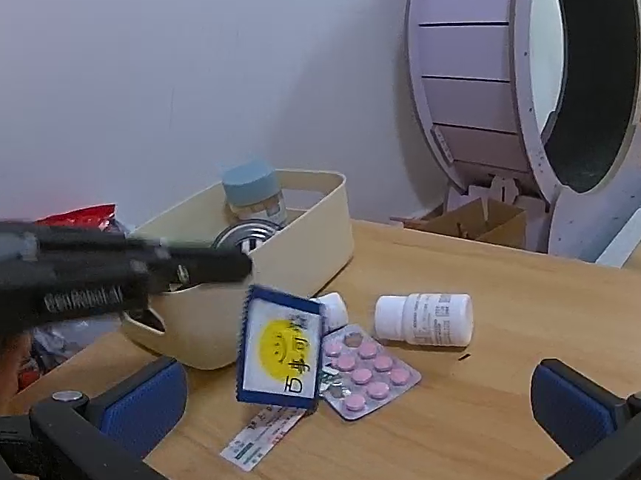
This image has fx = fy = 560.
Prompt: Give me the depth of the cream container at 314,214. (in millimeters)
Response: Approx. 409 mm

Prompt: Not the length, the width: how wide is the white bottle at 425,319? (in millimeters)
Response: Approx. 34 mm

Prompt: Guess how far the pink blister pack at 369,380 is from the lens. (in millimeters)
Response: Approx. 330 mm

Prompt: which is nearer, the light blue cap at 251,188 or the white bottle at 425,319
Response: The white bottle

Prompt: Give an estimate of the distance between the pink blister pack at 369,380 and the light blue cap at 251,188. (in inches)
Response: Approx. 8.1 in

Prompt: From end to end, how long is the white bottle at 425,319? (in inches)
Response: Approx. 2.5 in

